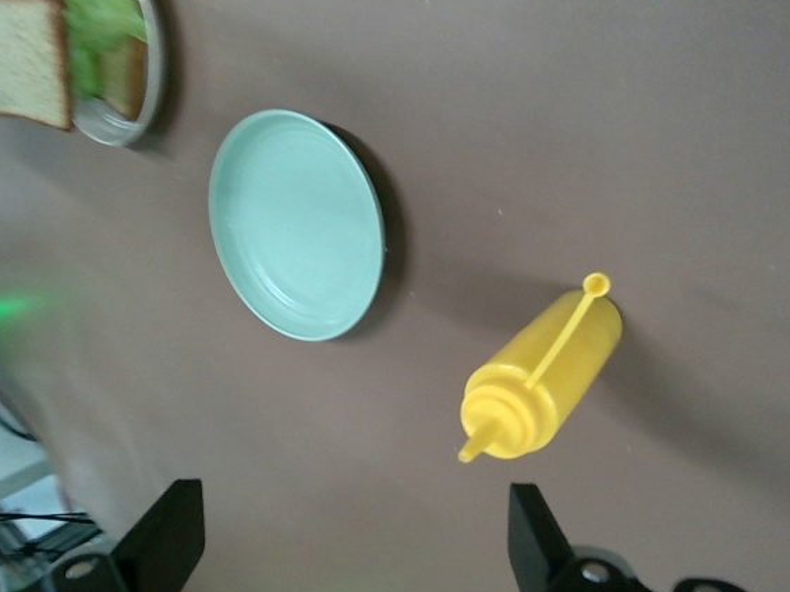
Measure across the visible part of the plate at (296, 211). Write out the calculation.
True size ≈ 19.6 cm
Edges: (260, 114), (334, 336)
Size in the image = sqrt((334 - 260)^2 + (336 - 114)^2) = 234 px
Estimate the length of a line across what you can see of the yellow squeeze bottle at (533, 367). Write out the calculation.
True size ≈ 4.5 cm
Edges: (510, 342), (570, 409)
Size in the image = sqrt((570 - 510)^2 + (409 - 342)^2) = 90 px
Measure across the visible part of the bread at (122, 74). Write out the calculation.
True size ≈ 7.1 cm
Edges: (121, 114), (124, 40)
Size in the image = sqrt((124 - 121)^2 + (114 - 40)^2) = 74 px
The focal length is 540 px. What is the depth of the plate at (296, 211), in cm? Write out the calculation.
Depth = focal length * true size / size in the image = 540 * 19.6 / 234 = 45.2 cm
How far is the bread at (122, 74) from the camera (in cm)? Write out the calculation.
Depth = focal length * true size / size in the image = 540 * 7.1 / 74 = 51.8 cm
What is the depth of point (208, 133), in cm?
52.2
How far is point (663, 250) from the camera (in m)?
0.326
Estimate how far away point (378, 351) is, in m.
0.480
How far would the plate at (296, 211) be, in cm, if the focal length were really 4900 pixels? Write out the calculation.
Depth = focal length * true size / size in the image = 4900 * 19.6 / 234 = 410.4 cm
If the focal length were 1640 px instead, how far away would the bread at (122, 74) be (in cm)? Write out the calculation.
Depth = focal length * true size / size in the image = 1640 * 7.1 / 74 = 157.4 cm
